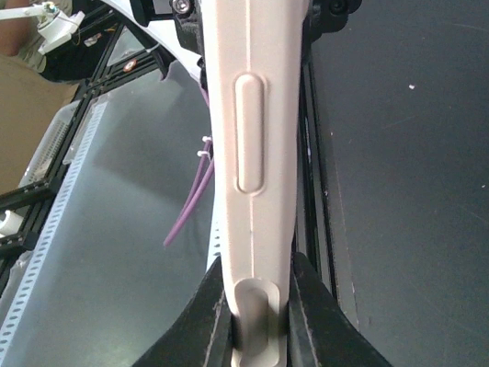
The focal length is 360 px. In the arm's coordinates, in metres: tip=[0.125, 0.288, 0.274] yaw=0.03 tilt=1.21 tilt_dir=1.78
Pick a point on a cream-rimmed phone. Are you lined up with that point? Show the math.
Cream-rimmed phone: at (258, 109)
Where the gripper would land if lowered vertically: below the picture
Gap right in the picture ≈ 0.026 m
Gap up in the picture ≈ -0.001 m
Picture right, in the arm's axes = (cos(yaw), sin(yaw)) = (cos(0.03), sin(0.03)) = (1.000, 0.030)
Picture up, in the arm's axes = (-sin(yaw), cos(yaw)) = (-0.030, 1.000)
Move = gap right × picture right + gap up × picture up = 0.026 × (1.000, 0.030) + (-0.001) × (-0.030, 1.000) = (0.026, 0.000) m
Target = tip + move = (0.125, 0.288) + (0.026, 0.000) = (0.151, 0.288) m
Length of the move = √(0.026² + 0.000²) = 0.026 m
Lined up (within 0.02 m)? 0.026 ≥ 0.02, so no
